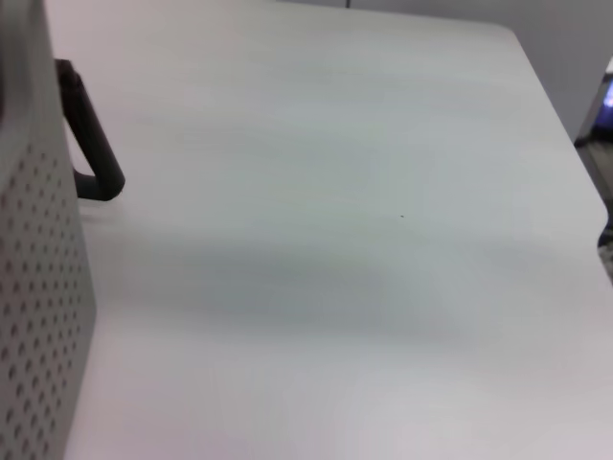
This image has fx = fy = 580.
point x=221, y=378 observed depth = 30.6 cm
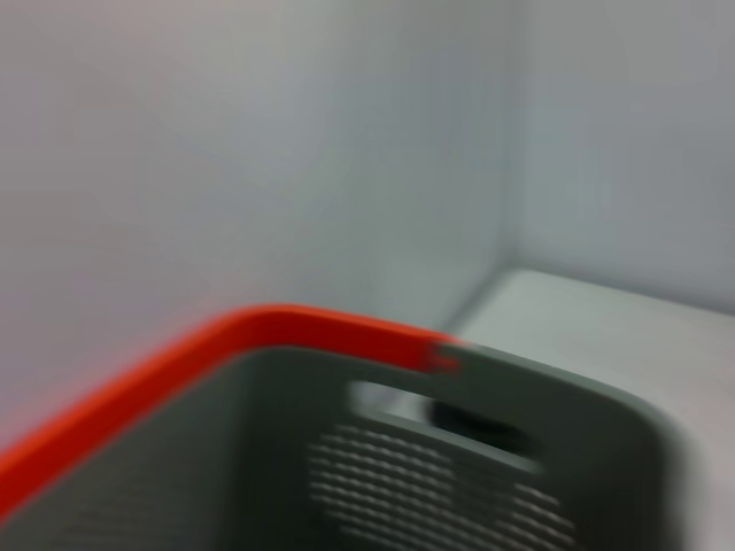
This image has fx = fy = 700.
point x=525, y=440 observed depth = 37.0 cm
